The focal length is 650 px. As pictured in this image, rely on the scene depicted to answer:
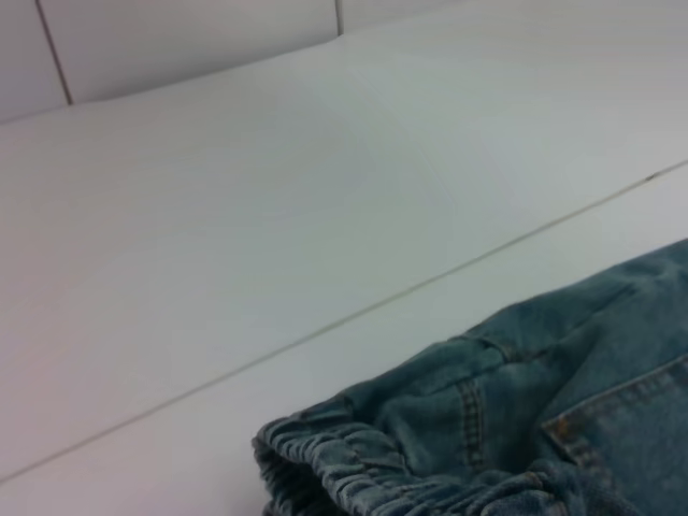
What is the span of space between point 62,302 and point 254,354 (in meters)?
0.155

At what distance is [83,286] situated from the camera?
45.6cm

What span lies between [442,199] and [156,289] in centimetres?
22.1

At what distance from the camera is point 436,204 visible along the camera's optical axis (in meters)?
0.495

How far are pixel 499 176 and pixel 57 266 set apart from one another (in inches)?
13.49

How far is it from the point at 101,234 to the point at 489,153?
32.5cm

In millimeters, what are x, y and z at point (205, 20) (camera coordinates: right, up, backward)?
(-165, 302, -830)

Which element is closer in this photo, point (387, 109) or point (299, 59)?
point (387, 109)

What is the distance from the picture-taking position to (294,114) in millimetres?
702

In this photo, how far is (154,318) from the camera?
16.29 inches

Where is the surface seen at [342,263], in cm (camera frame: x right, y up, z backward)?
(0.4, -0.2, -44.1)

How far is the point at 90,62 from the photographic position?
2.592 feet

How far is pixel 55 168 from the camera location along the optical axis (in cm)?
64.9

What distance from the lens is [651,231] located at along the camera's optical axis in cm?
43.0

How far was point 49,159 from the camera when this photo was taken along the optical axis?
0.671m

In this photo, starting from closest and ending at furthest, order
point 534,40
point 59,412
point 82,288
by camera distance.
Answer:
point 59,412 < point 82,288 < point 534,40

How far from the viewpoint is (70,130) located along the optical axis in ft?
2.427

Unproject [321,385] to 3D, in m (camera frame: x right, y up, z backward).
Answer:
(-0.008, -0.066, -0.345)

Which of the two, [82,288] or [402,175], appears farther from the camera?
[402,175]

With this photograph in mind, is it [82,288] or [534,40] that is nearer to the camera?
[82,288]

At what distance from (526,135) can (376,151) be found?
0.132 m

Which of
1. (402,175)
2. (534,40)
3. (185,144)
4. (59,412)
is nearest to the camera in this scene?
(59,412)

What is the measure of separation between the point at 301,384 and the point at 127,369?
10.4 cm
